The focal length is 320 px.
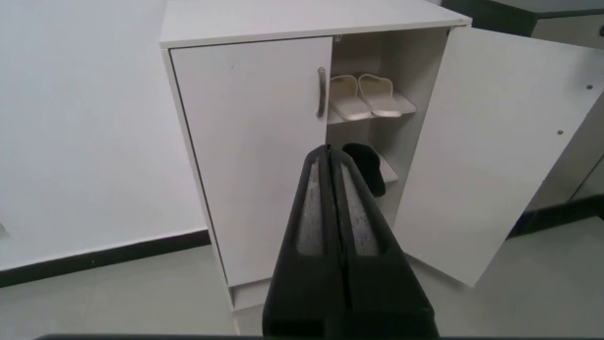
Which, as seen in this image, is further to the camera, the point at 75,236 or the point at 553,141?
the point at 75,236

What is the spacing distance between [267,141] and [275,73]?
0.402ft

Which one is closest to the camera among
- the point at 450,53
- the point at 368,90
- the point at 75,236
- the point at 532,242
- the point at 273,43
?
the point at 273,43

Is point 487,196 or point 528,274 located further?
point 528,274

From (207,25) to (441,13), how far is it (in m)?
0.397

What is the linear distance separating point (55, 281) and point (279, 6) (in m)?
1.016

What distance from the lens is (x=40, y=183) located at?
785mm

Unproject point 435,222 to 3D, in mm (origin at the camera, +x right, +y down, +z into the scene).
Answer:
(327, 129, 784)

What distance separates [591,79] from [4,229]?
1.300 meters

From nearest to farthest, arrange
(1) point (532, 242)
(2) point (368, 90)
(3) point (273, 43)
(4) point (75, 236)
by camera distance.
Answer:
(3) point (273, 43) → (2) point (368, 90) → (4) point (75, 236) → (1) point (532, 242)

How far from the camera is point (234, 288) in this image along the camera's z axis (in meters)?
0.924

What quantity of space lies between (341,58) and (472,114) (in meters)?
0.350

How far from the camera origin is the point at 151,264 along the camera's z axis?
100.5 cm

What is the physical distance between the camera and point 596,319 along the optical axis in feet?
3.143

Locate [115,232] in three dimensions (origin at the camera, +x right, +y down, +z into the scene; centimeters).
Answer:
(-55.1, 18.5, 94.2)

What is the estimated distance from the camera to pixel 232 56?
1.488 ft

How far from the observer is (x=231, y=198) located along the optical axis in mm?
615

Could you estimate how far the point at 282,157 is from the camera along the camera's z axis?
1.948 feet

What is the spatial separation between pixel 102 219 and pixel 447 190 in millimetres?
911

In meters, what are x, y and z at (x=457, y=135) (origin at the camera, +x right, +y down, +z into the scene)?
(0.312, -0.070, 0.640)

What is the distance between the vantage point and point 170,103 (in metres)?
0.748

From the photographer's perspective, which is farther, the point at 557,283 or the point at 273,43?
the point at 557,283

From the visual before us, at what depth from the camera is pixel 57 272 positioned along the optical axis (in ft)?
3.143
